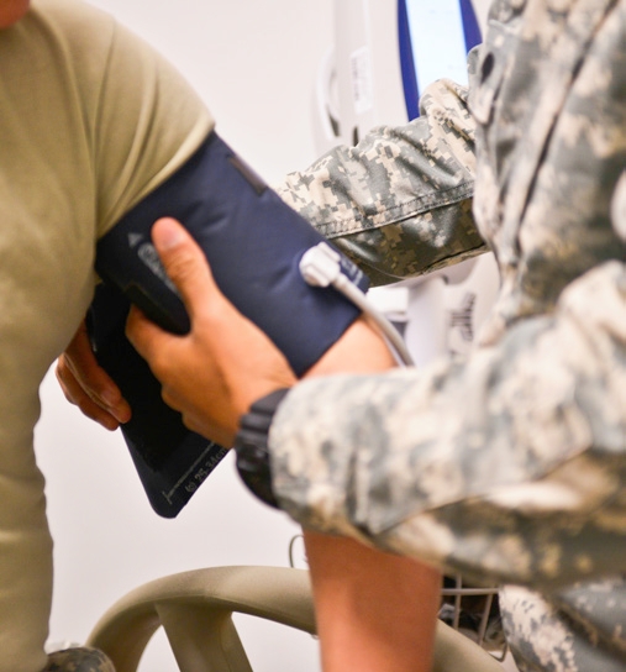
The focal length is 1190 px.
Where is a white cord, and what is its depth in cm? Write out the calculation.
Position in the image: (331, 274)
Edges: (308, 250), (413, 363)
Size in pixels = sqrt((413 - 308)^2 + (363 - 250)^2) = 154 px
Physical size: about 10.8 cm
Distance from the camera = focal length * physical size / size in pixels = 1190 * 10.8 / 154 = 83.5 cm
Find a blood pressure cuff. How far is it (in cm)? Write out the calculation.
Position in the image: (240, 273)
Edges: (151, 503), (251, 173)
Size in pixels = sqrt((251 - 151)^2 + (503 - 173)^2) = 345 px
Physical size: about 24.3 cm
Distance from the camera = focal length * physical size / size in pixels = 1190 * 24.3 / 345 = 83.8 cm
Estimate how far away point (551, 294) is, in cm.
80.4
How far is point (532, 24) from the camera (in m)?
0.817
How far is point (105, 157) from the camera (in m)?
0.818
